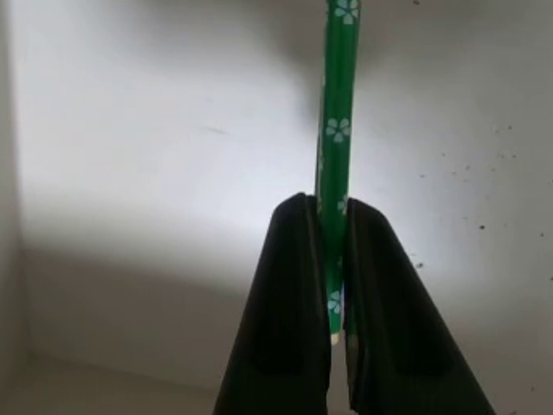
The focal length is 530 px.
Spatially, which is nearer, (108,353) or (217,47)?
(217,47)

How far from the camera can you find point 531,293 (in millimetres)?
183

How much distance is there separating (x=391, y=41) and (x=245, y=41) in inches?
1.64

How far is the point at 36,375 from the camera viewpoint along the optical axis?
20.9 cm

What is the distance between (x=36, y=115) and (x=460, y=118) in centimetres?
13.1

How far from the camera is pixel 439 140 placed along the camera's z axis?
16.1 centimetres

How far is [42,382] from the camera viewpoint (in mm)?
207

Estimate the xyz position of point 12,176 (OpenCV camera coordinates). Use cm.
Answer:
(-8.8, -1.0, 17.6)

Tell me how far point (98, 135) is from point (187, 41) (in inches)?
1.68

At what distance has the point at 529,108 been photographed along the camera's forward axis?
0.154m

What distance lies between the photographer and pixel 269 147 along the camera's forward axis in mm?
166

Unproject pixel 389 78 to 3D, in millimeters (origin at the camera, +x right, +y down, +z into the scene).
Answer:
(33, -38, 154)

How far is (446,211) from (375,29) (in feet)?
0.206

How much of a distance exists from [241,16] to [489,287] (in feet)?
0.403

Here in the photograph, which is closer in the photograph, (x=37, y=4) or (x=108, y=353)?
(x=37, y=4)

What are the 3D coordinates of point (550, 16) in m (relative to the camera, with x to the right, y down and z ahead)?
(0.075, -0.052, 0.142)

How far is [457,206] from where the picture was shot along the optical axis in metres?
0.170

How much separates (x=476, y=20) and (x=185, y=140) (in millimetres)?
92

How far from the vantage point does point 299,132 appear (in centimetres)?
16.3

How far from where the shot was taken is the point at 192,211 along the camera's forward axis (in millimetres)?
180
